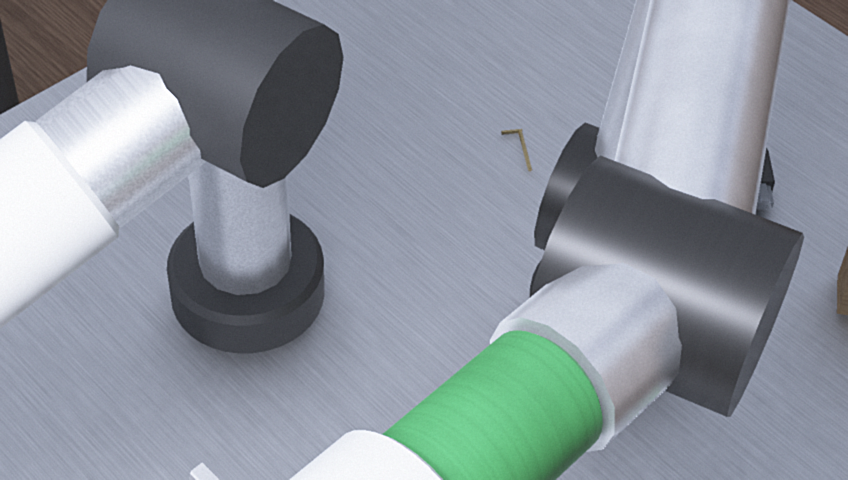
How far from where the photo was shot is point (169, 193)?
1.048 metres

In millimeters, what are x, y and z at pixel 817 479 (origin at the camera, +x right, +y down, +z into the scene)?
(221, 135, 923)

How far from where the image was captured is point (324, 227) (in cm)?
103.4

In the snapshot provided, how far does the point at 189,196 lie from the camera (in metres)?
1.047

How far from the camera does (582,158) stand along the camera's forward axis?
0.883m

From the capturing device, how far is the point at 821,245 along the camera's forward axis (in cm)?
103.6

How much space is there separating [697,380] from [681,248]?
4.9 cm

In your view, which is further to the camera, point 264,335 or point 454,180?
point 454,180

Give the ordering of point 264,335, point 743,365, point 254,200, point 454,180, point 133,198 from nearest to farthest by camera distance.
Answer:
point 743,365
point 133,198
point 254,200
point 264,335
point 454,180

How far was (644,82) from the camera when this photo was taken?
0.664m

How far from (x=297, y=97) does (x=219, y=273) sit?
0.306 meters

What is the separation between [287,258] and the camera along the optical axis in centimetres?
95.6

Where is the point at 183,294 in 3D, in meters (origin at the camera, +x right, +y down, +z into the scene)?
(-0.139, 0.032, 0.952)

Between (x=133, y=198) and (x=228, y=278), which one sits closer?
(x=133, y=198)

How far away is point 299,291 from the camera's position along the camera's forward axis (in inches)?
37.61

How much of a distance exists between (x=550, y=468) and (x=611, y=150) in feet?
1.113

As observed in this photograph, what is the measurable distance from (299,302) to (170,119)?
328 mm
